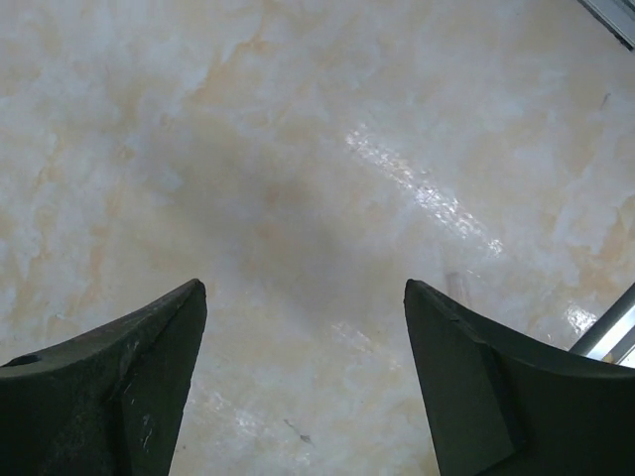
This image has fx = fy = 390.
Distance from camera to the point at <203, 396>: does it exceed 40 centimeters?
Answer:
No
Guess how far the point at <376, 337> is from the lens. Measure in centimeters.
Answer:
The point at <376, 337> lies at roughly 22.6 centimeters from the camera.
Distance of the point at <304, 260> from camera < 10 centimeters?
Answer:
No
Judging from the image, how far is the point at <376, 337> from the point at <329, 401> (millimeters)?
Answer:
Between the point at <376, 337> and the point at <329, 401>, the distance is 48 millimeters.
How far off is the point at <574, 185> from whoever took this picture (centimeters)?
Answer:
The depth of the point at <574, 185> is 21.3 centimeters.
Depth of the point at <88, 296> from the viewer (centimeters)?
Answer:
The depth of the point at <88, 296> is 22.3 centimeters.
